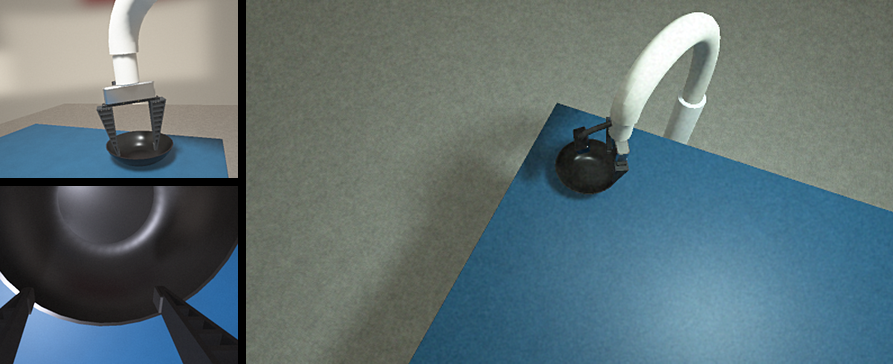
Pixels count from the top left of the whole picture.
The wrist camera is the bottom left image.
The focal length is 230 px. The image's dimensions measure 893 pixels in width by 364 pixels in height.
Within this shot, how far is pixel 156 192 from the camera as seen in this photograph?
185mm

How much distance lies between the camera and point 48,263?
0.585ft

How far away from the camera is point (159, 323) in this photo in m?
0.246

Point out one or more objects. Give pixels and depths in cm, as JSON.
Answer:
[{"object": "bowl", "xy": [108, 200], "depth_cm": 18.0}]

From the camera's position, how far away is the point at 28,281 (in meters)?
0.164

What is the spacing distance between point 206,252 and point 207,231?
0.016 metres

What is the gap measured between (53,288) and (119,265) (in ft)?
0.196

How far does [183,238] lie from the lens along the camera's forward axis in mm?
191

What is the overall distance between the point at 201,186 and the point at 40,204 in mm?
121

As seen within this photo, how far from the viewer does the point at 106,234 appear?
0.191m

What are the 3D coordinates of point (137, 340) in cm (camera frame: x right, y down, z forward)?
(1.8, 6.7, 25.0)

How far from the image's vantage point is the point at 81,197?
0.175 metres

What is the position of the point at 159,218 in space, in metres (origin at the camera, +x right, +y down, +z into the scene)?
(0.033, -0.047, 0.194)

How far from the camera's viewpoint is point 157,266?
0.197m
